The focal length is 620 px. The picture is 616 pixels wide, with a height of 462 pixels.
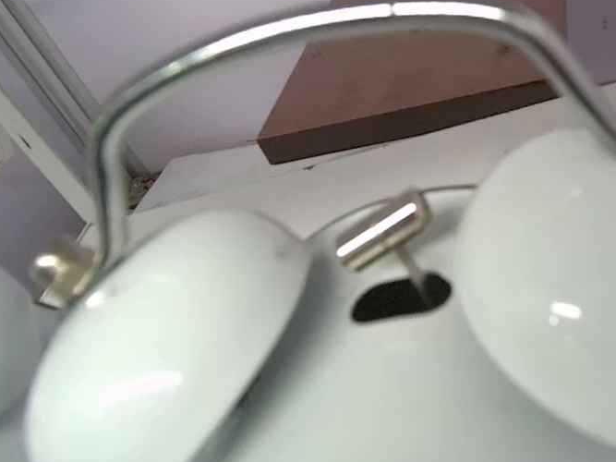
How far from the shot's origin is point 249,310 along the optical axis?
7.1 cm

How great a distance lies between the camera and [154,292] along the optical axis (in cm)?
7.3

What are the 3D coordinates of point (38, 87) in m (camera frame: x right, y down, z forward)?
(-0.256, -0.137, 0.700)

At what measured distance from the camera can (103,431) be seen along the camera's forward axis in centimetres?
7.2

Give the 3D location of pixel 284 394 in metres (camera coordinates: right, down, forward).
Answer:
(-0.002, 0.016, 0.073)

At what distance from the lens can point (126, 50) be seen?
2.135 feet

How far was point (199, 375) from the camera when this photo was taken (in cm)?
6.9

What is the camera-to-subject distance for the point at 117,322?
73mm

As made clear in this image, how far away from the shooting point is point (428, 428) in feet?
0.201

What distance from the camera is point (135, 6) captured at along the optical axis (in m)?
0.612

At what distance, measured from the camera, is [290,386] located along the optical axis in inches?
2.87

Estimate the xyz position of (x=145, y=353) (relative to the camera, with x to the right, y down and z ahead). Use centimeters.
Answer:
(-1.5, 1.1, 7.1)
